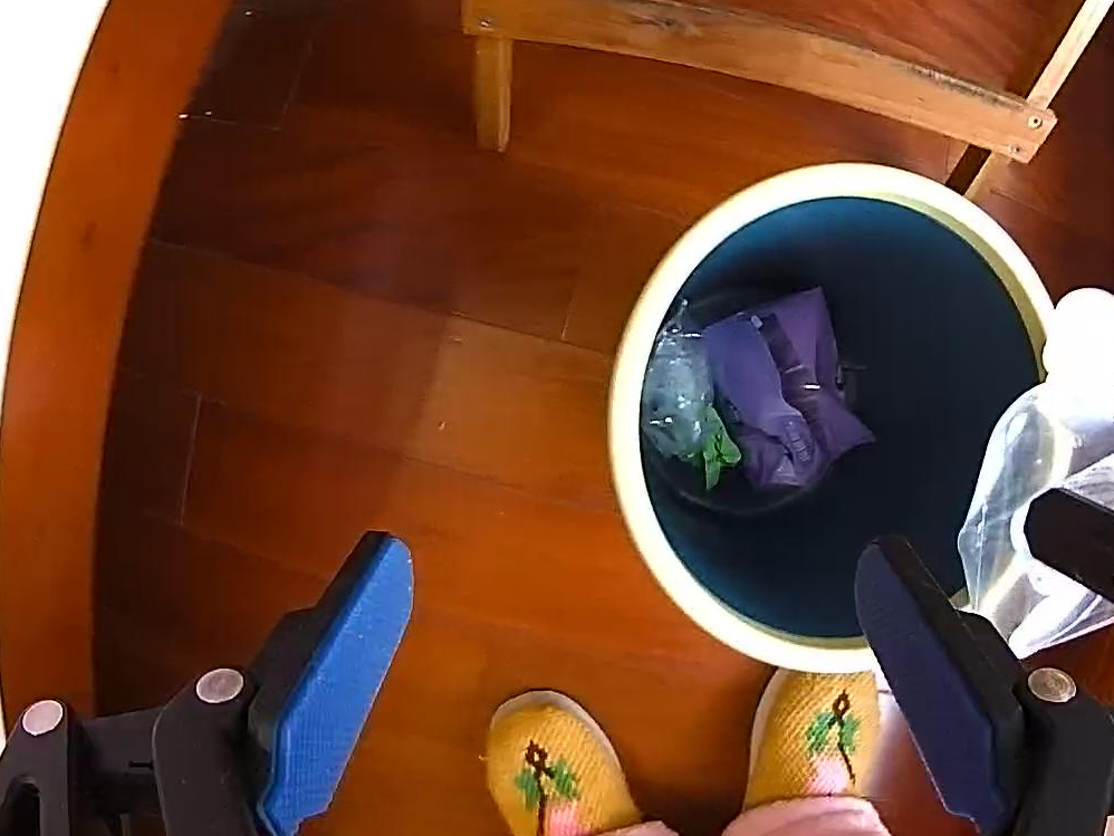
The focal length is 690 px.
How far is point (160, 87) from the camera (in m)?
0.314
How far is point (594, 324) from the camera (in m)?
0.559
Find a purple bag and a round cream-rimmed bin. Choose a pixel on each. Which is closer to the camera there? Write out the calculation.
Purple bag: pixel (774, 357), depth ~ 49.6 cm
Round cream-rimmed bin: pixel (829, 181), depth ~ 31.3 cm
Comparison: 31.3 < 49.6
Closer to the camera: round cream-rimmed bin
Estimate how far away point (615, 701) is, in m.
0.553
